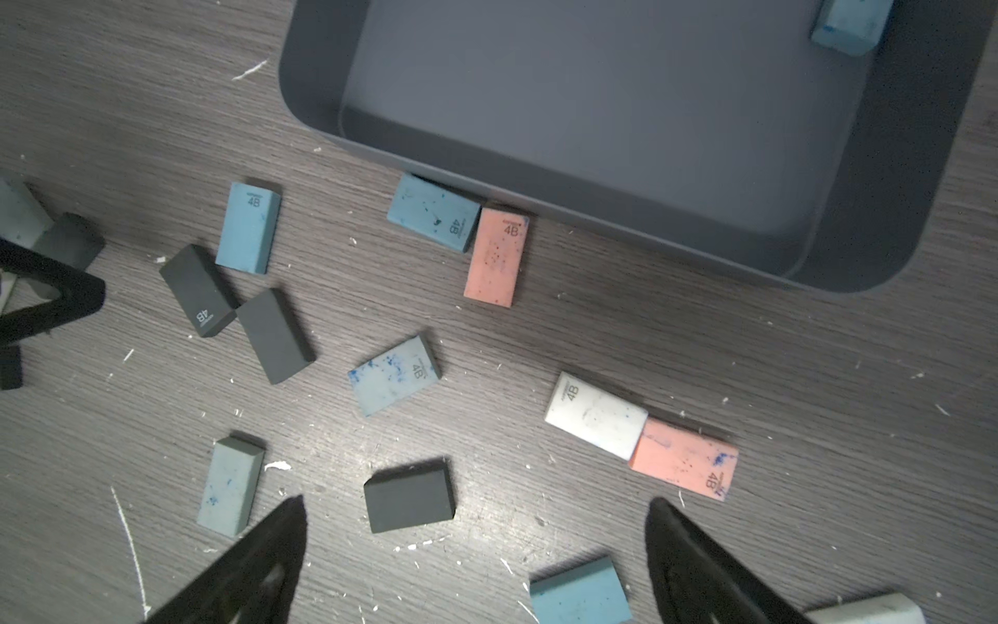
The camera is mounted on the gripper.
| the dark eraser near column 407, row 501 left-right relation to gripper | left |
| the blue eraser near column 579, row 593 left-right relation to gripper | right |
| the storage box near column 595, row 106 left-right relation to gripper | right |
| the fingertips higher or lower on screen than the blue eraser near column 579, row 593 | higher |
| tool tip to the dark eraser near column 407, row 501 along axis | 2.3 inches |
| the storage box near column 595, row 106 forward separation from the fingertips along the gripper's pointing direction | 5.6 inches |
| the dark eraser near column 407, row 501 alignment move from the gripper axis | left by 1.6 inches, down by 2.9 inches |
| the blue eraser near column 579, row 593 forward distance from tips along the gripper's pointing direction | 1.3 inches |
